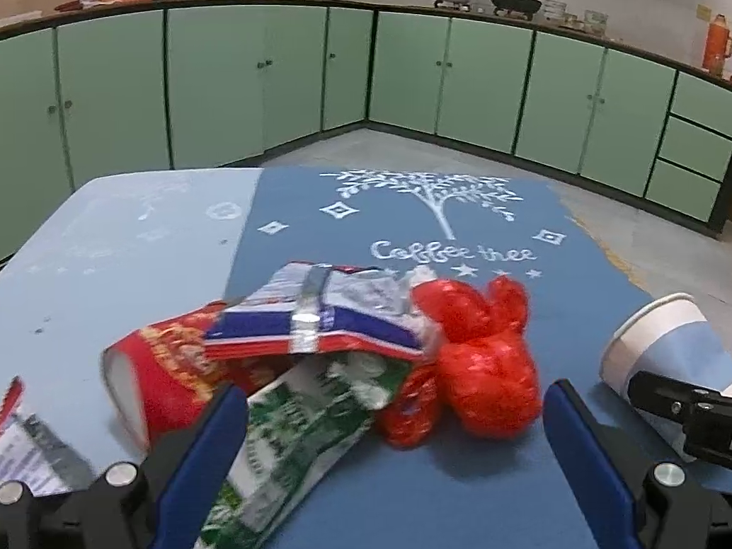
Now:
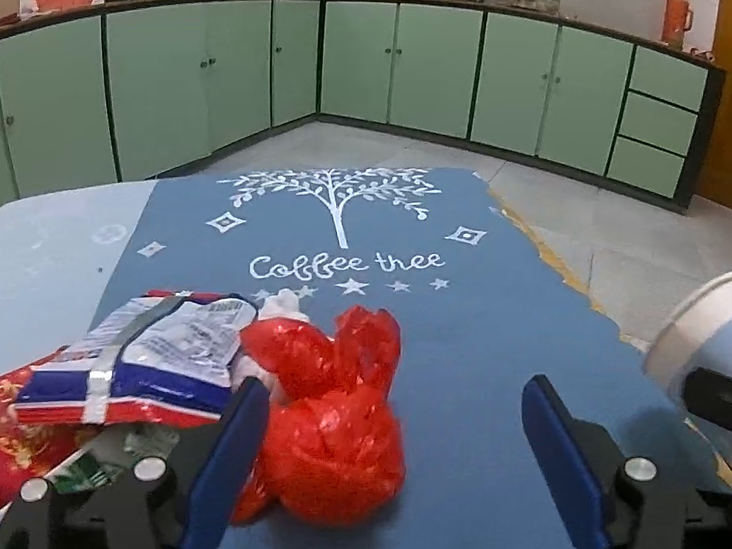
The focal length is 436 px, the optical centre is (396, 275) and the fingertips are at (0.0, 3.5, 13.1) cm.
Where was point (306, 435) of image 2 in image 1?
[486, 361]
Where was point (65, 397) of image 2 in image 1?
[267, 333]
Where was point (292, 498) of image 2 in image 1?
[476, 410]
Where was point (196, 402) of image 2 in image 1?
[391, 339]
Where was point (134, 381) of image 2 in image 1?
[341, 319]
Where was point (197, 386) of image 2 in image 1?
[389, 327]
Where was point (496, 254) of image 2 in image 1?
[575, 254]
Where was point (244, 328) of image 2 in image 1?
[413, 287]
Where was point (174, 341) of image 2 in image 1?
[361, 292]
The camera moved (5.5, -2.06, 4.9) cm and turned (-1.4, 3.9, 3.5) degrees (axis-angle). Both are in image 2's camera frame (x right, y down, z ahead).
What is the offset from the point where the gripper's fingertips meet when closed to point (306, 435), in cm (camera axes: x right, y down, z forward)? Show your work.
In image 1: (486, 361)
Lens distortion: small
Without the rotation = (486, 361) rotated by (1.4, -3.9, -3.5) degrees = (460, 344)
Shift in x = 460 - 306 = 154 px
Pixels from centre = 460 - 396 = 64 px
Depth = (focal length · move right - pixels from centre · move ahead) / shift = (436 · 5.5 - 64 · 4.9) / 154 = (2398 - 313.6) / 154 = 2084.4 / 154 = 13.5 cm
Right of the camera ≈ -3.0 cm
Down from the camera ≈ 5.3 cm
Offset = (right, down, depth) - fingertips = (-3.0, 5.3, 13.5) - (0.0, 3.5, 13.1) = (-3.0, 1.8, 0.4) cm
Between the fingers? no
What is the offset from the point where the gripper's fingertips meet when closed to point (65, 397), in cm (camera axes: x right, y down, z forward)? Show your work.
In image 1: (267, 333)
Lens distortion: too large to triangulate
Depth ≈ 11.6 cm
Right of the camera ≈ -11.7 cm
Down from the camera ≈ 4.3 cm
Offset = (right, down, depth) - fingertips = (-11.7, 4.3, 11.6) - (0.0, 3.5, 13.1) = (-11.7, 0.8, -1.5) cm
Between the fingers? no
